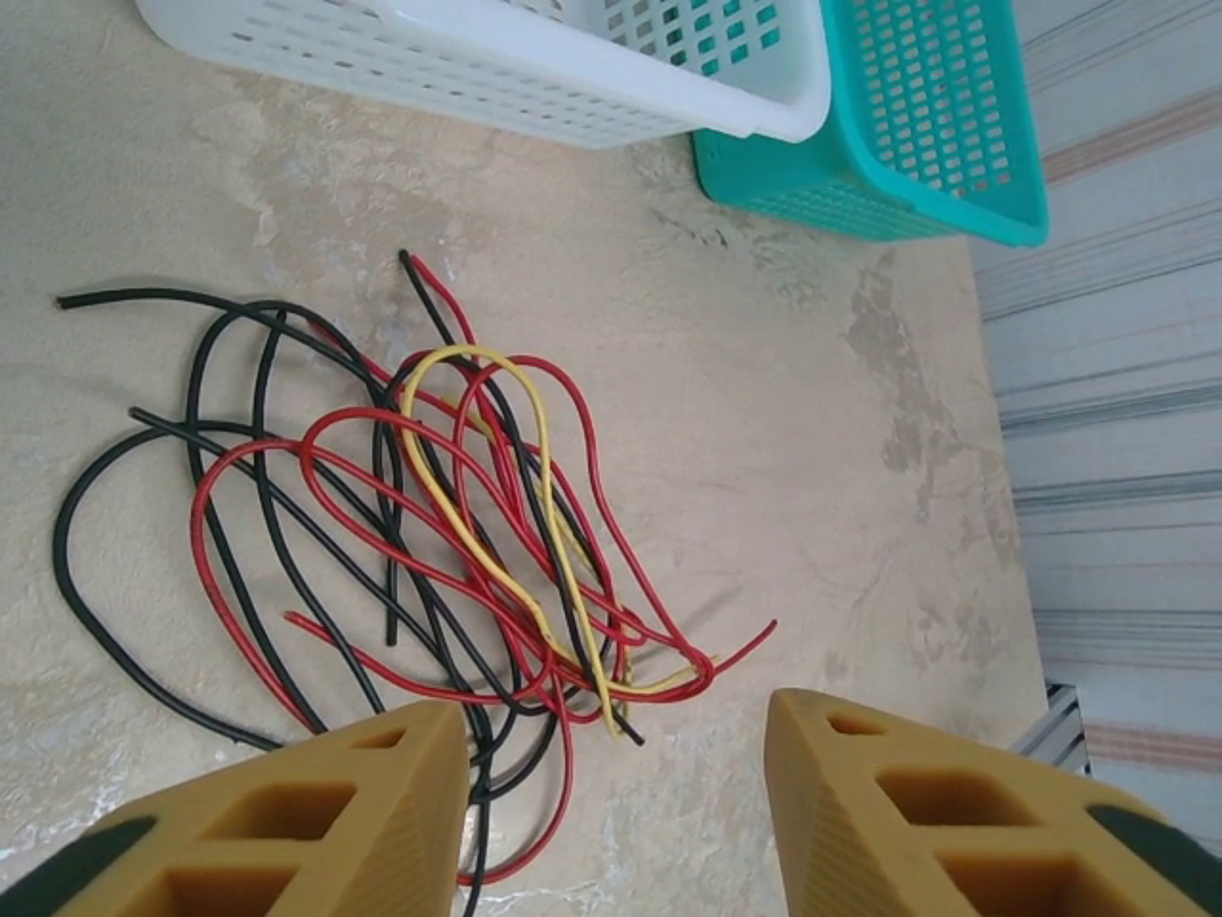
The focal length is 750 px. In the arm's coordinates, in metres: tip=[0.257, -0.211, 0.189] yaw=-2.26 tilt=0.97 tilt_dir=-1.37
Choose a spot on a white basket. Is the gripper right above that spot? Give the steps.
White basket: pixel (569, 71)
Spot straight below the gripper: (208, 670)
Error right in the image ≈ 0.043 m
Error up in the image ≈ 0.164 m
Image right, in the arm's axes = (cos(yaw), sin(yaw)) = (cos(-2.26), sin(-2.26)) = (-0.636, -0.772)
Image up, in the arm's axes = (-sin(yaw), cos(yaw)) = (0.772, -0.636)
Move = error right * image right + error up * image up = 0.043 * (-0.636, -0.772) + 0.164 * (0.772, -0.636) = (0.099, -0.138) m
Target = tip + move = (0.257, -0.211) + (0.099, -0.138) = (0.356, -0.349) m
Length of the move = sqrt(0.099^2 + (-0.138)^2) = 0.170 m
Lined up (within 0.02 m)? 0.170 >= 0.02, so no
